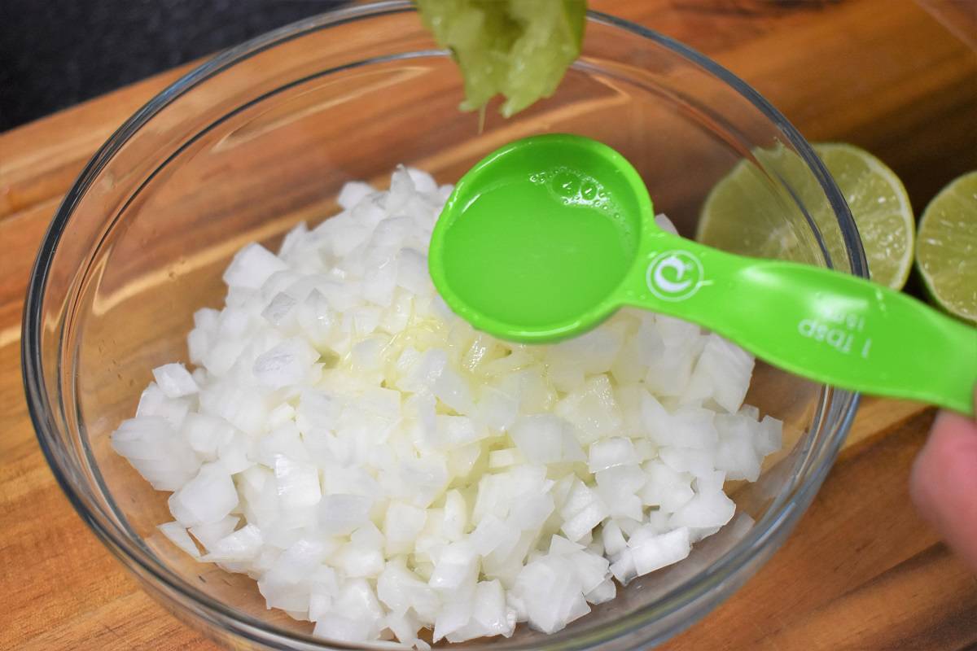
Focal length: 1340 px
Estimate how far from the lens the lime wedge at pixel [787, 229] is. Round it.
approx. 31 cm

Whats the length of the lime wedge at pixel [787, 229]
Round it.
approx. 5 cm

